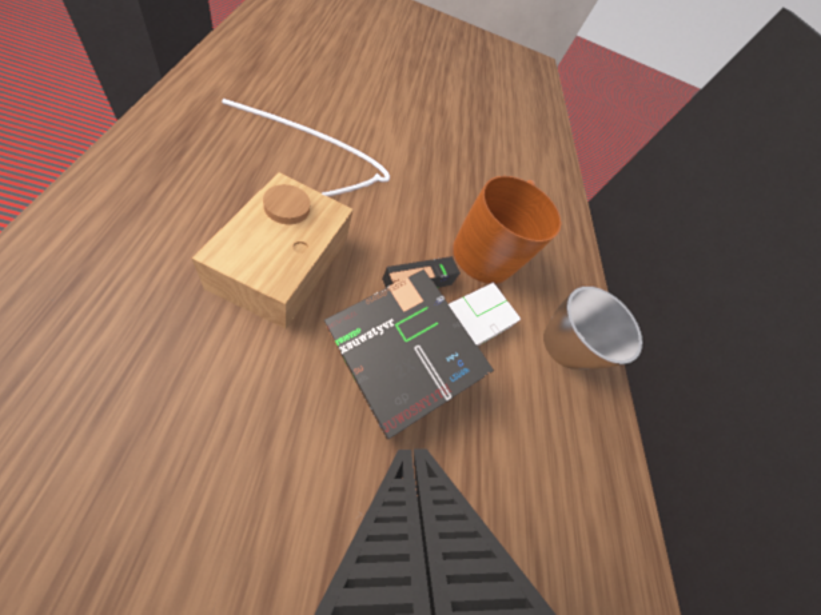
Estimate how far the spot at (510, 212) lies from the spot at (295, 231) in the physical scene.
Roughly 211 millimeters
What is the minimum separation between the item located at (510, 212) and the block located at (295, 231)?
Roughly 104 millimeters
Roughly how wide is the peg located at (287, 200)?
Roughly 34 millimeters
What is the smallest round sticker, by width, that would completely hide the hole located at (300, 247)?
Roughly 11 millimeters
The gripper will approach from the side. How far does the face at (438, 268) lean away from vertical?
Roughly 89 deg
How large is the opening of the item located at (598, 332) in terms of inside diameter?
Roughly 65 millimeters
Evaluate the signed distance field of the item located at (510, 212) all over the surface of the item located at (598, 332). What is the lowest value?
Roughly 44 millimeters
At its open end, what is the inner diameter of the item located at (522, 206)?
Roughly 72 millimeters
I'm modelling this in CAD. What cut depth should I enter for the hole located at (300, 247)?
Roughly 3 millimeters
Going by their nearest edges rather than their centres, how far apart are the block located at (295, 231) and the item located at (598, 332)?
Roughly 194 millimeters
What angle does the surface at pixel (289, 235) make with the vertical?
Roughly 89 deg
